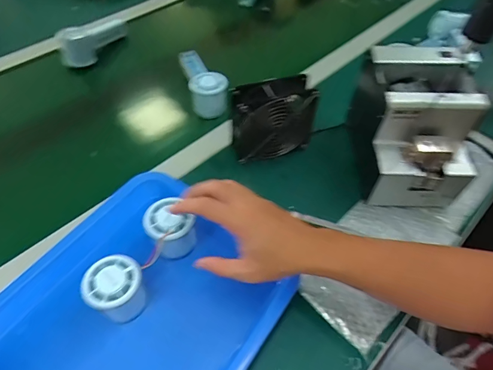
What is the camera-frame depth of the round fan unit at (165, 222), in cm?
44.7
